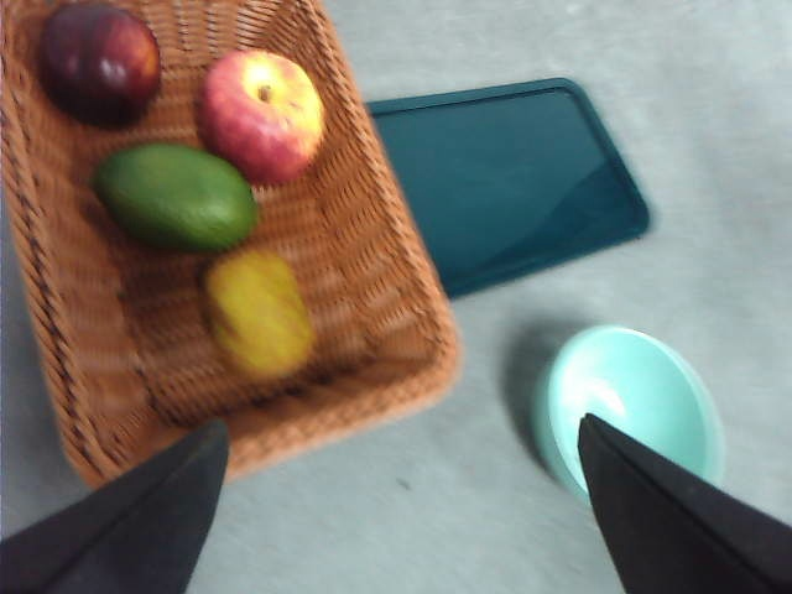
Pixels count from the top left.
depth from camera for the yellowish fruit
Round it. Answer: 0.29 m
gap between jaw tips and the green fruit at (177, 197)? Round it. Answer: 0.22 m
State the lateral offset of the yellowish fruit with respect to the gripper tips. Round it. Answer: left by 0.08 m
What is the depth value of the dark red fruit at (100, 63)? Round it. Answer: 0.30 m
Should the jaws be shifted right to match up with the dark red fruit at (100, 63)? Answer: no
State the lateral offset of the red-and-yellow apple with respect to the gripper tips. Round it. Answer: left by 0.08 m
How far must the fingertips go to be at the wicker basket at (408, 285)? Round it. Answer: 0.21 m
Tell me the along-axis distance from the gripper's tips to the red-and-yellow apple. Round it. Answer: 0.22 m
